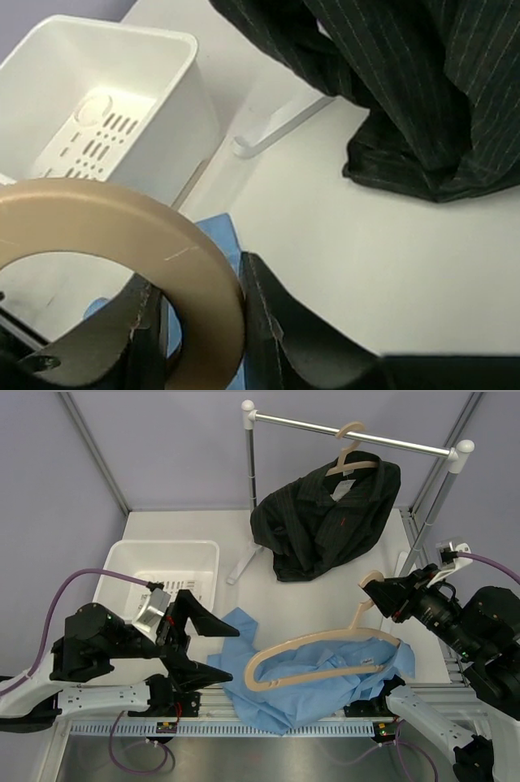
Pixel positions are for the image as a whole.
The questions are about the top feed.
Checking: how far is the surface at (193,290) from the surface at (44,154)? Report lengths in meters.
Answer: 0.814 meters
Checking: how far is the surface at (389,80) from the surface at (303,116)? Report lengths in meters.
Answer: 0.260 meters
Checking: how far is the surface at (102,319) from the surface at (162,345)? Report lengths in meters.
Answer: 0.026 meters
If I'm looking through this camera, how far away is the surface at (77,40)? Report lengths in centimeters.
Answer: 80.8 centimeters
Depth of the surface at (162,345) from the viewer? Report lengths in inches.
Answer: 4.5 inches
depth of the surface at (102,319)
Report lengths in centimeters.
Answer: 9.1 centimeters
